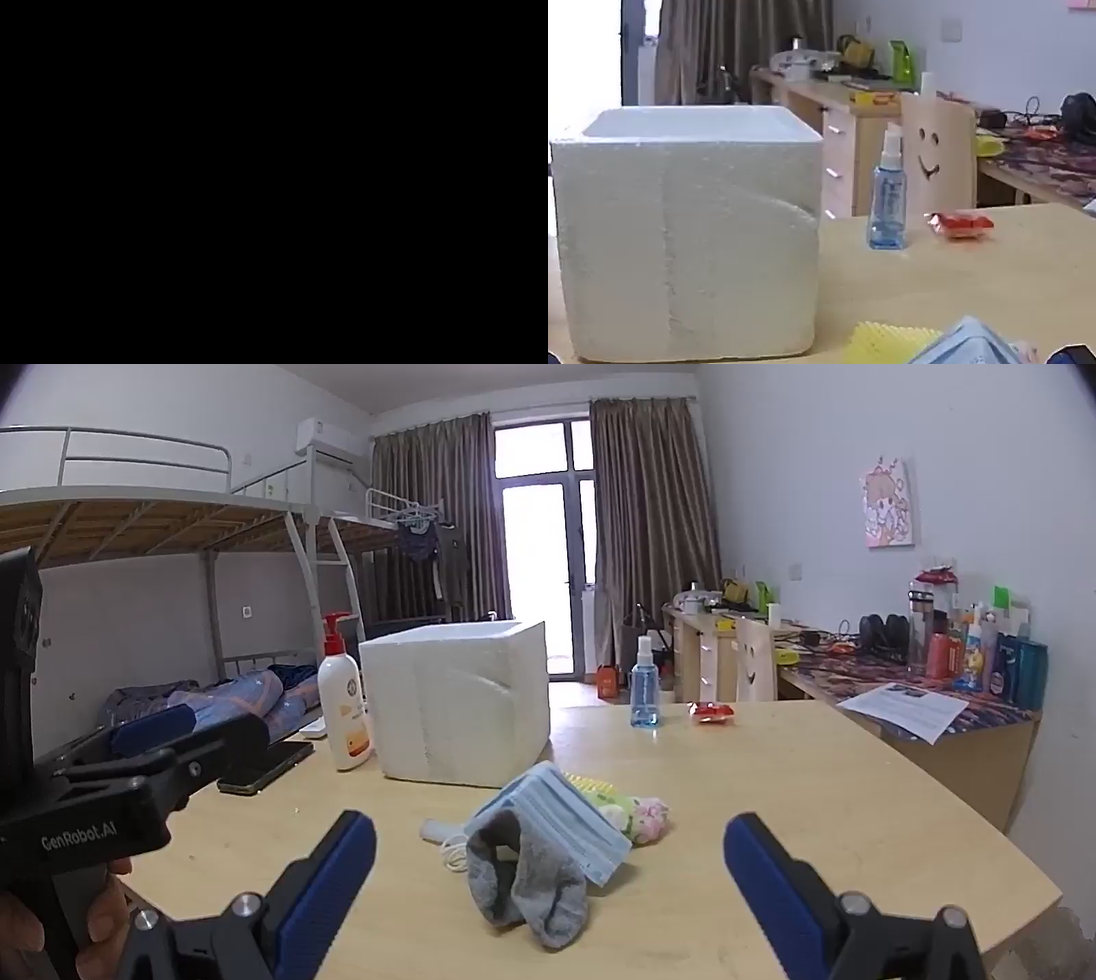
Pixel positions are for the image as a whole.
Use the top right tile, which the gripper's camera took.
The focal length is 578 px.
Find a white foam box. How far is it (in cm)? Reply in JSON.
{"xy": [687, 233], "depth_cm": 36.7}
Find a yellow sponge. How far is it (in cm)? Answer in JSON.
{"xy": [881, 344], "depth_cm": 38.7}
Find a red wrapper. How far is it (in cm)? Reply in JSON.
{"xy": [963, 225], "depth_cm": 65.4}
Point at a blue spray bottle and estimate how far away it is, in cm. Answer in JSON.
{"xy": [886, 190], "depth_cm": 62.1}
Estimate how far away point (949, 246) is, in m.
0.642
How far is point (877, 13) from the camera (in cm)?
307.2
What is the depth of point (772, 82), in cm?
303.3
